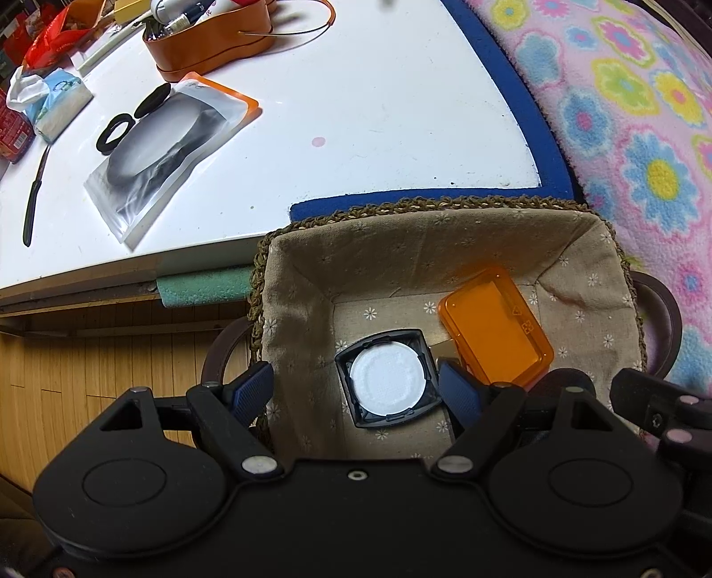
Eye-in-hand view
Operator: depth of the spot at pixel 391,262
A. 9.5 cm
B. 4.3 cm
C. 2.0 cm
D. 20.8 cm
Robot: D.
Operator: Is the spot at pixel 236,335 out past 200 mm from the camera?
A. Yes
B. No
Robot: B.
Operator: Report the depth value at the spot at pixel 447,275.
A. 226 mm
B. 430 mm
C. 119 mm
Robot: A.
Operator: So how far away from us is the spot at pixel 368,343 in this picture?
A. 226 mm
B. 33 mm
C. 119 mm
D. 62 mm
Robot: A.
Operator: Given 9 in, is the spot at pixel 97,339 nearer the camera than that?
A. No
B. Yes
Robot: A.
